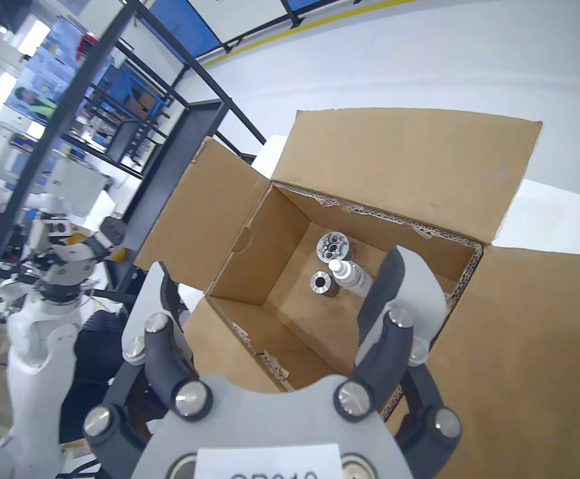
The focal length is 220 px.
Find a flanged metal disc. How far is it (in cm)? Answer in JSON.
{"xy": [333, 246], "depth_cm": 38.4}
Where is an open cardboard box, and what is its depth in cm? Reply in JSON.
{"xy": [408, 158], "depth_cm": 23.4}
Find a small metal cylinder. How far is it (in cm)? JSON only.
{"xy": [321, 283], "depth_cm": 38.9}
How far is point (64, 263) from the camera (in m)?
0.309
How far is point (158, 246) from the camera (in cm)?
32.1
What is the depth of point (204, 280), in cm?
37.2
